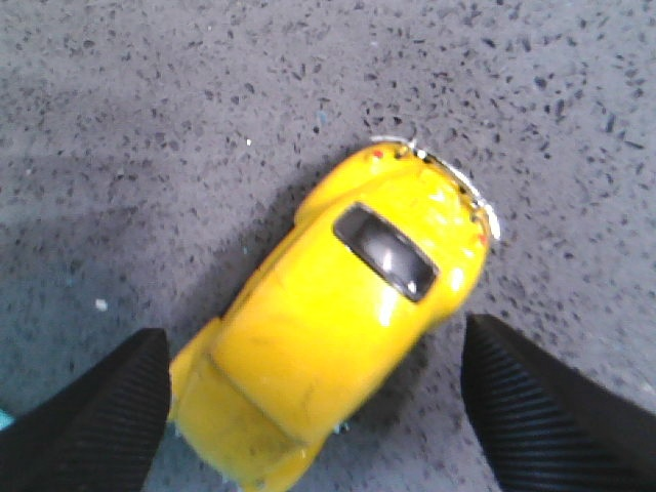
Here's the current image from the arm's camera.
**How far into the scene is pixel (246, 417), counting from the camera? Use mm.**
130 mm.

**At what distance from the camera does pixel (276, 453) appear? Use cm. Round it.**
13 cm.

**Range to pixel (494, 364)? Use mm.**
93 mm.

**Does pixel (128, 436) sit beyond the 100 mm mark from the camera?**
No.

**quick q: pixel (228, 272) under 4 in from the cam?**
No.

